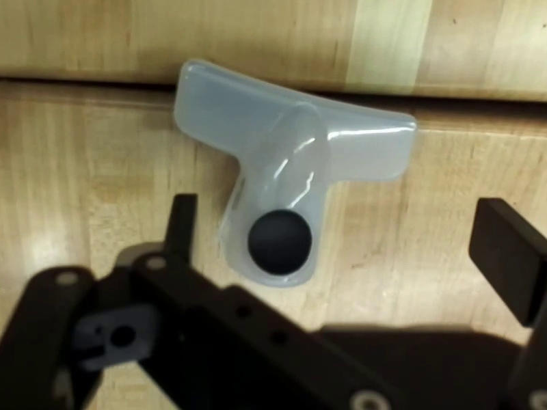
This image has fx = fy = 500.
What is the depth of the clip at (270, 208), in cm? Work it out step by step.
True span ≈ 6.5 cm
Opposite edges: (252, 280), (301, 92)
Span in pixels = √((301 - 252)² + (280 - 92)²) = 194 px
Depth = focal length × true span / span in pixels = 500 × 6.5 / 194 = 16.8 cm
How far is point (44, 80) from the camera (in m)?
0.189
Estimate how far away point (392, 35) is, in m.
0.178
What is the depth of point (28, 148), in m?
0.192
